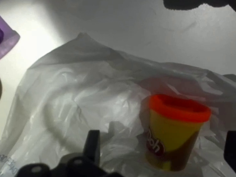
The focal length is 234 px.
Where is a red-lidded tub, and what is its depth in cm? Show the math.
Position in the image: (174, 133)
Edge pixels: (167, 170), (181, 98)
Span in pixels = √((181 − 167)² + (170 − 98)²) = 73 px
Real span ≈ 6.3 cm
Depth = focal length × real span ÷ span in pixels = 234 × 6.3 ÷ 73 = 20.2 cm
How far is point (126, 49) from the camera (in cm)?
20.9
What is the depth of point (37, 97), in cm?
19.0
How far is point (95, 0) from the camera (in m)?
0.200
